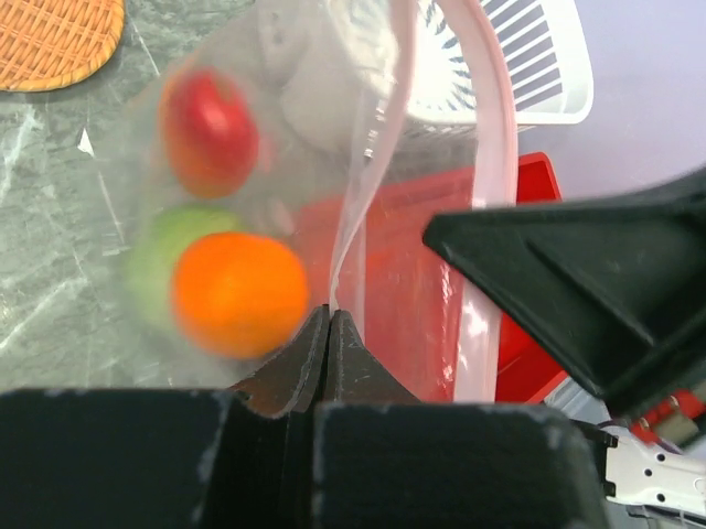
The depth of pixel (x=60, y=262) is 0.328 m.
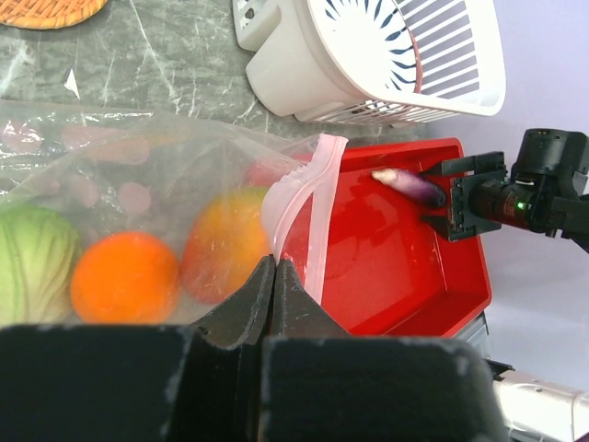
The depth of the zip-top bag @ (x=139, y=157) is 0.354 m.
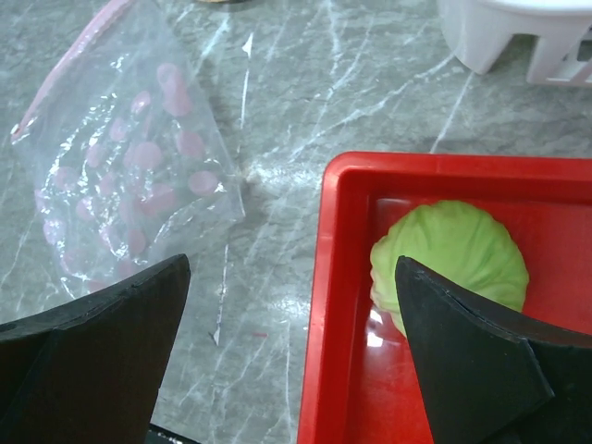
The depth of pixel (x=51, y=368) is 0.070 m.
